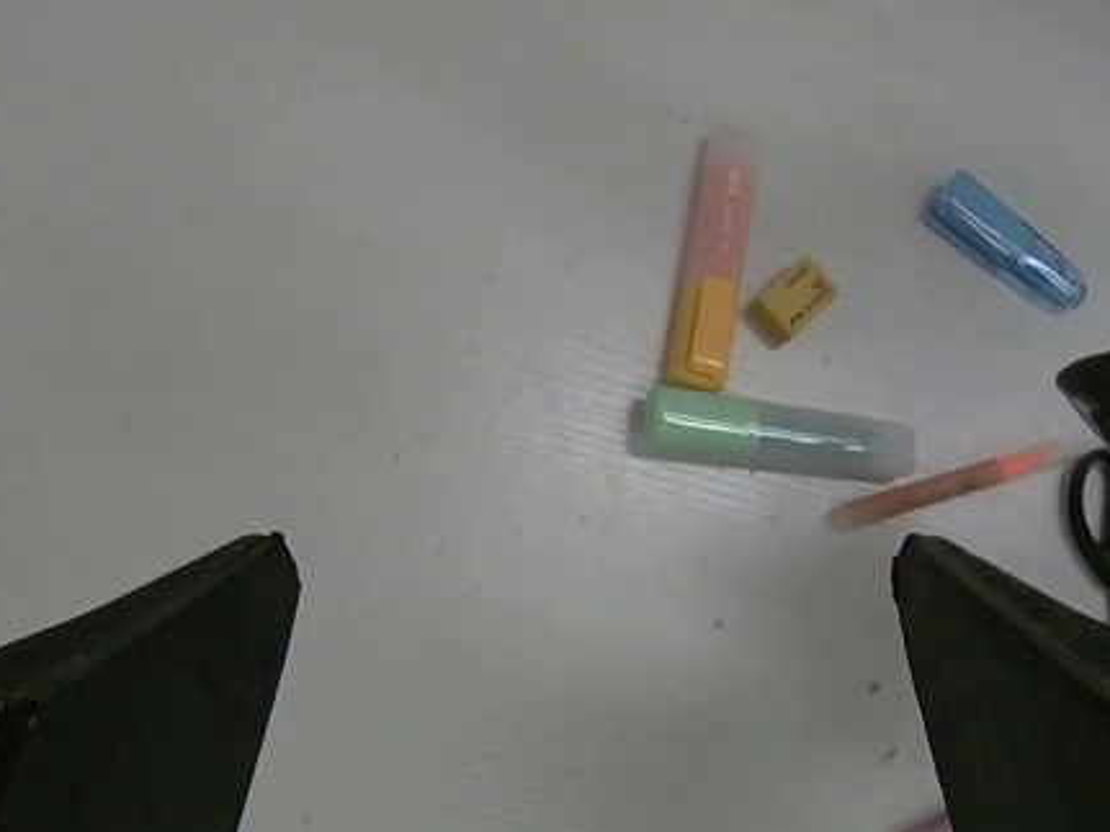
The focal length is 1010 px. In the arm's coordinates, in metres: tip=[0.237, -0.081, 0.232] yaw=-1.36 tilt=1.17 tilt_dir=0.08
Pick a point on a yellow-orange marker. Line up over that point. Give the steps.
Yellow-orange marker: pixel (724, 194)
Going straight down, the gripper lands at: (440, 653)
Error right in the picture ~ 0.107 m
Error up in the picture ~ 0.187 m
Picture right, in the arm's axes = (cos(yaw), sin(yaw)) = (cos(-1.36), sin(-1.36)) = (0.209, -0.978)
Picture up, in the arm's axes = (-sin(yaw), cos(yaw)) = (0.978, 0.209)
Move = error right * picture right + error up * picture up = 0.107 * (0.209, -0.978) + 0.187 * (0.978, 0.209) = (0.205, -0.066) m
Target = tip + move = (0.237, -0.081) + (0.205, -0.066) = (0.442, -0.147) m
Length of the move = sqrt(0.205**2 + (-0.066)**2) = 0.215 m
Already lined up (within 0.02 m)? 0.215 >= 0.02, so no
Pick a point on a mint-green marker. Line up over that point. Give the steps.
Mint-green marker: pixel (719, 431)
Going straight down, the gripper lands at: (440, 653)
Error right in the picture ~ 0.101 m
Error up in the picture ~ 0.084 m
Picture right, in the arm's axes = (cos(yaw), sin(yaw)) = (cos(-1.36), sin(-1.36)) = (0.209, -0.978)
Picture up, in the arm's axes = (-sin(yaw), cos(yaw)) = (0.978, 0.209)
Move = error right * picture right + error up * picture up = 0.101 * (0.209, -0.978) + 0.084 * (0.978, 0.209) = (0.103, -0.081) m
Target = tip + move = (0.237, -0.081) + (0.103, -0.081) = (0.340, -0.162) m
Length of the move = sqrt(0.103**2 + (-0.081)**2) = 0.131 m
Already lined up (within 0.02 m)? 0.131 >= 0.02, so no
